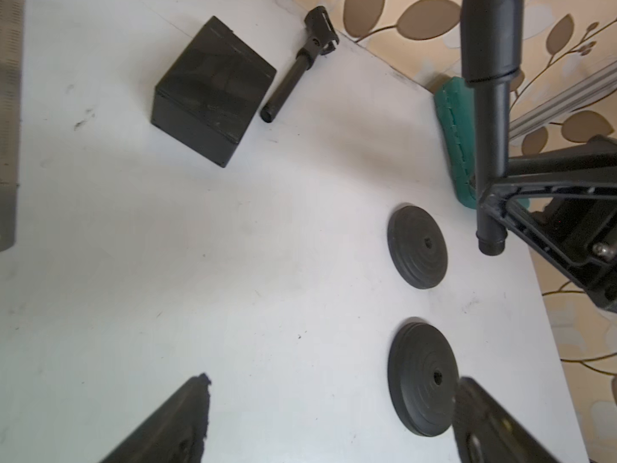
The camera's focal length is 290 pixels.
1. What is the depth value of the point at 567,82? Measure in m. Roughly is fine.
0.60 m
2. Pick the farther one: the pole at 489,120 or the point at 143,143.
the point at 143,143
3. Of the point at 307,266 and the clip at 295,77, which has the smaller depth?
the point at 307,266
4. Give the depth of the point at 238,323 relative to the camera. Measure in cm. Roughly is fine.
25 cm
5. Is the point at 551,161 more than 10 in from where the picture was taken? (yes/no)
no
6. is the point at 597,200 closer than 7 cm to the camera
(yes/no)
no
